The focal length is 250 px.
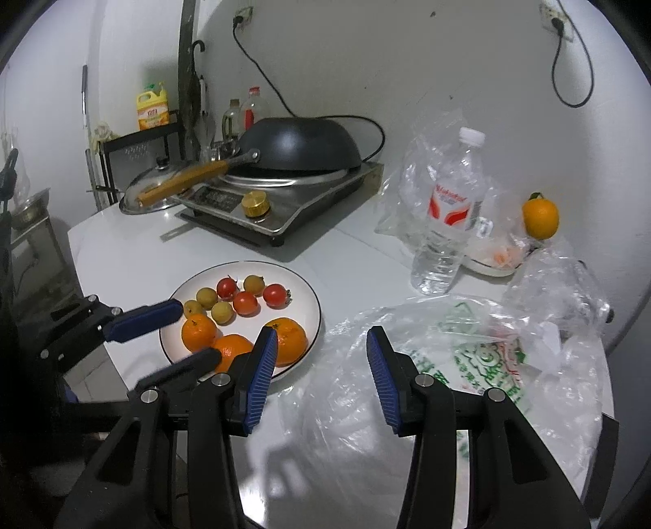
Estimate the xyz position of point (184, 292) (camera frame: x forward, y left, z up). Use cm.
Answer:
(27.1, 16.7, -3.2)

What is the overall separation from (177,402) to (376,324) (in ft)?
0.592

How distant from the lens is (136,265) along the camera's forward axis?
13.63 inches

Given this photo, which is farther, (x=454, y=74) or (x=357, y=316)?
(x=454, y=74)

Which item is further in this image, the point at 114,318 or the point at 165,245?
the point at 165,245

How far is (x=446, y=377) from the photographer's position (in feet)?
0.737

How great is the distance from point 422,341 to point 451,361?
0.141ft

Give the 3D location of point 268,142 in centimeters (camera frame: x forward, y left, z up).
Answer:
(44.5, 10.6, 24.5)

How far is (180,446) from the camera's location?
0.152m

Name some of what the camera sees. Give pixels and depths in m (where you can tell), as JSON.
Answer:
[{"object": "water bottle", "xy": [447, 215]}, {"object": "dark wok", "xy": [299, 144], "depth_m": 0.445}, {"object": "stove", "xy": [285, 199], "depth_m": 0.374}, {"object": "cherry tomatoes", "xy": [275, 294], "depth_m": 0.280}, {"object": "clear plastic bag", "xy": [464, 363]}, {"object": "small white dish", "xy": [489, 269], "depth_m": 0.342}]

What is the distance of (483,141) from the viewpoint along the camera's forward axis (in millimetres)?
216

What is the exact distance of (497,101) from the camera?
1.229 feet

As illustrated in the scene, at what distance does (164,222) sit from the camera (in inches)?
18.55

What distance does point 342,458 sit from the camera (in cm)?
15.6

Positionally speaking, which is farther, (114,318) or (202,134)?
(202,134)

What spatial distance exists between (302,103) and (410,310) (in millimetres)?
704

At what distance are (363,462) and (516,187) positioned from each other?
0.634 meters

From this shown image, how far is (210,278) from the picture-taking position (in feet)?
0.975
